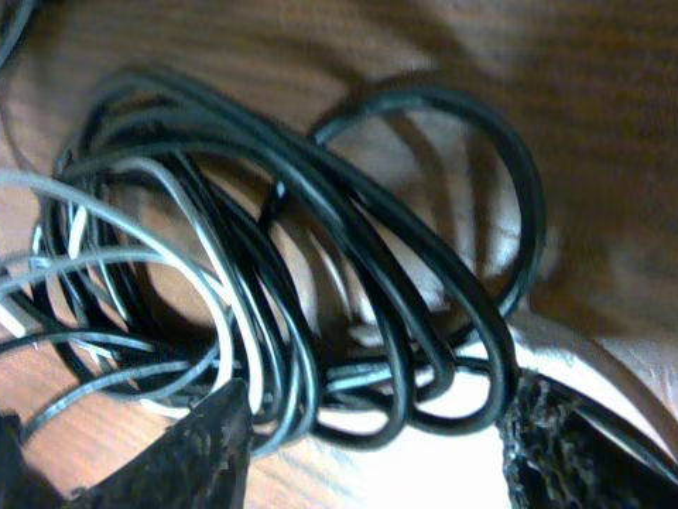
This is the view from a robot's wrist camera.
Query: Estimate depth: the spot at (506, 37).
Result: 8.0 cm
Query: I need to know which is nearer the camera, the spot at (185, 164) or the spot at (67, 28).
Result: the spot at (185, 164)
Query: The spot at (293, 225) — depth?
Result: 12.0 cm
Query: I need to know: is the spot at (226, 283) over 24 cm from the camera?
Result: no
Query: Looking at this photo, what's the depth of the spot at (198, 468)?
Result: 7.7 cm
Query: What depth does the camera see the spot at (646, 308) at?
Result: 8.6 cm
